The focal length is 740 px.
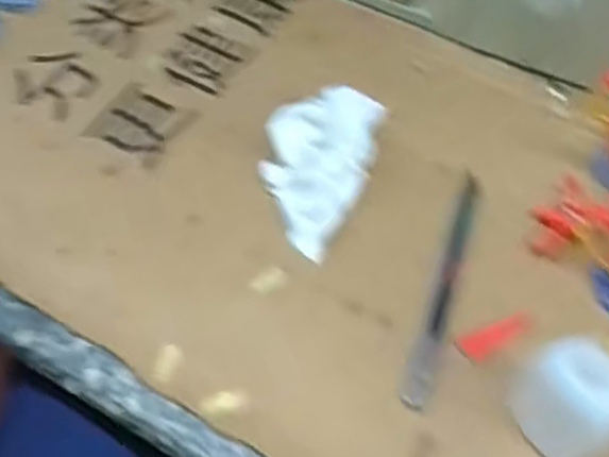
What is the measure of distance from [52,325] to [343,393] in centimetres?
15.1

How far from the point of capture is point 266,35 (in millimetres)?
477

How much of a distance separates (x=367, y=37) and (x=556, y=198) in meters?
0.155

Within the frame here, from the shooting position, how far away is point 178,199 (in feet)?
1.333

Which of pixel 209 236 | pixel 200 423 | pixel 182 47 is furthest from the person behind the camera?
pixel 182 47

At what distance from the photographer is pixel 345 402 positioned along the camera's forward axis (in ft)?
1.130

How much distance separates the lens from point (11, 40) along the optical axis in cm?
47.4

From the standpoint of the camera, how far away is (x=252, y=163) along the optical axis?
1.344 ft

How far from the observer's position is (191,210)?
0.403 meters

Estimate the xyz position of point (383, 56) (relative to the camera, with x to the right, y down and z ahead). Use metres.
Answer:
(0.047, -0.103, 0.442)

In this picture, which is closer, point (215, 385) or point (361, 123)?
point (215, 385)

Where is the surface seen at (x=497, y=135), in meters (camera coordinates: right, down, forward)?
(0.111, -0.053, 0.420)

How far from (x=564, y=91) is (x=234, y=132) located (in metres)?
0.200

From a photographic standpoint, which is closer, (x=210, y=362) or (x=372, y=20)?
(x=210, y=362)

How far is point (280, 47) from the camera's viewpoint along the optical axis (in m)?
0.471

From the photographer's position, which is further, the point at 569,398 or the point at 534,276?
the point at 534,276

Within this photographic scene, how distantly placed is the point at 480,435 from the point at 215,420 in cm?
12.2

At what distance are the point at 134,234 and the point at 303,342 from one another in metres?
0.109

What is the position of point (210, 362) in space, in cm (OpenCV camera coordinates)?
(-4.5, 6.5, 35.5)

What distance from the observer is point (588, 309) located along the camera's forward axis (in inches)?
14.12

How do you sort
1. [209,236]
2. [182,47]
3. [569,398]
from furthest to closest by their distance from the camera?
[182,47] → [209,236] → [569,398]

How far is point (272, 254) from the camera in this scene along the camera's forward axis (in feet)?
1.262

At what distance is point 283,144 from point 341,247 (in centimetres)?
6.7
